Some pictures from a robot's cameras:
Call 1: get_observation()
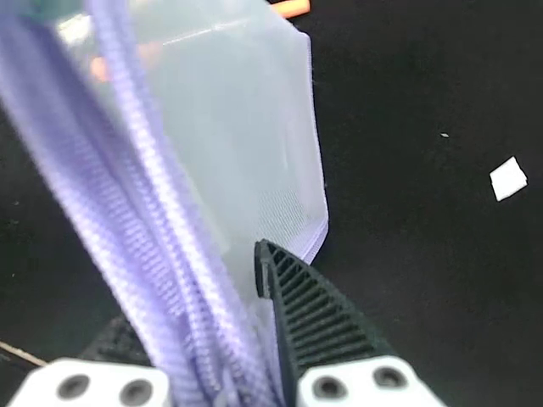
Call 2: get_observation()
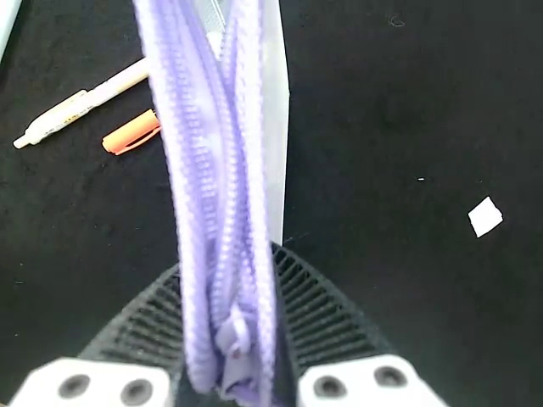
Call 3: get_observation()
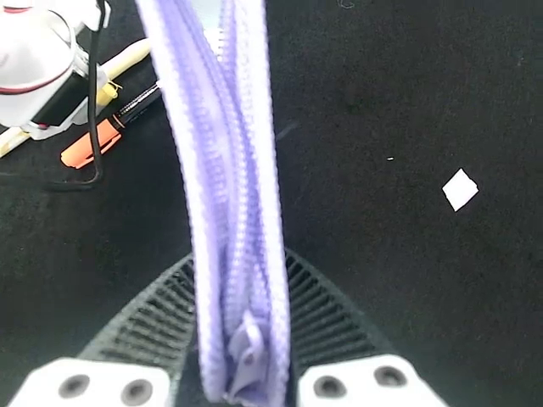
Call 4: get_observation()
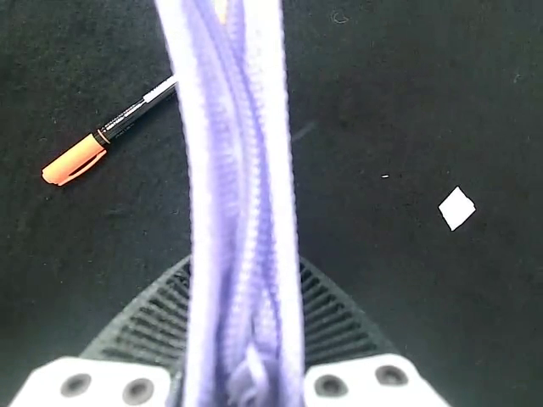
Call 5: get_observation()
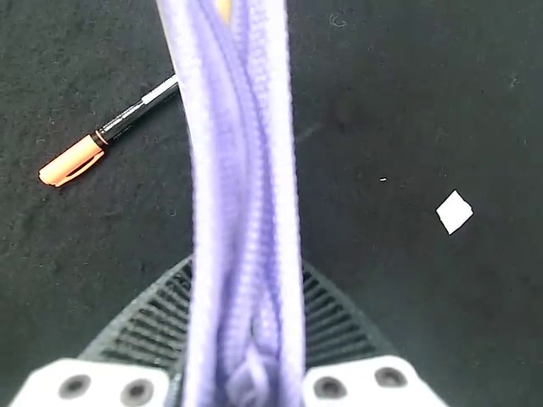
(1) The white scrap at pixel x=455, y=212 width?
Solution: I'd estimate 2.2 centimetres.
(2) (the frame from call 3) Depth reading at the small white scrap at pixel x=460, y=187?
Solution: Estimated at 27.5 centimetres.
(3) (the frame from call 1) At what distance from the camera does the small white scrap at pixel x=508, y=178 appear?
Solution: I'd estimate 26.6 centimetres.
